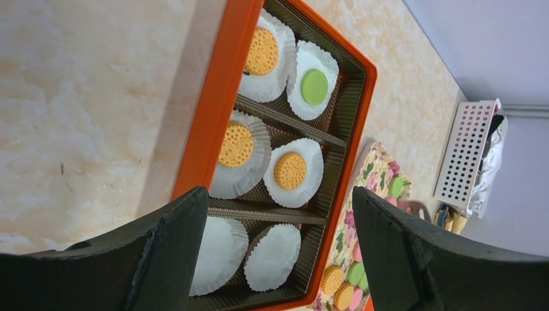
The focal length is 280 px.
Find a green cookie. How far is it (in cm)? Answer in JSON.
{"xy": [315, 80], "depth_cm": 35.9}
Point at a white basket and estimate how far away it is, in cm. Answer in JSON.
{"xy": [475, 113], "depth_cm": 70.8}
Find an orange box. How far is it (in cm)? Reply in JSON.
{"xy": [338, 149], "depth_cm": 38.0}
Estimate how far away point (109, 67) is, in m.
0.22
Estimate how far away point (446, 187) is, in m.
0.72
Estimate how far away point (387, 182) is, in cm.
55.1
